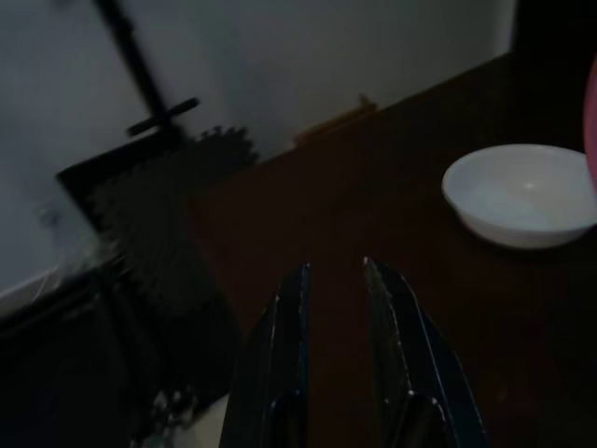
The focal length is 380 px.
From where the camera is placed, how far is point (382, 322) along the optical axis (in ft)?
0.28

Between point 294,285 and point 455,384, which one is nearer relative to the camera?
point 455,384

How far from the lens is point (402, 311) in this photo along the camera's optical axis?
8.1cm

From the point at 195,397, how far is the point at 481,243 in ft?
2.58

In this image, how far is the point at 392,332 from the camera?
0.08 metres

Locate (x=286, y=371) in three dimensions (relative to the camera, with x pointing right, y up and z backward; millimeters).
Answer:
(-3, -27, -70)

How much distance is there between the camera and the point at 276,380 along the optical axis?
6.8cm

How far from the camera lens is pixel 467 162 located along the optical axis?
0.44m

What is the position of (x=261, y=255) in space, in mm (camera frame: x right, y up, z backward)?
(-48, -39, -447)

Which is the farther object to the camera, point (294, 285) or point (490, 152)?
point (490, 152)

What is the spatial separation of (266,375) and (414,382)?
2.6 cm

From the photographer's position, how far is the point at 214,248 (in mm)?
484

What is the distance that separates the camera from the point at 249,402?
0.07 metres

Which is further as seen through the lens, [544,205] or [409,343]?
[544,205]

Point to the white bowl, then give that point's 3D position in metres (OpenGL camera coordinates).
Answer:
(521, 195), at (0.244, 0.029, -0.427)

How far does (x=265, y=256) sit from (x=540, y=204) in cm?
30.6

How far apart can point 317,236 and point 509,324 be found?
0.689 feet

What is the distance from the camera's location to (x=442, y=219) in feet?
1.40
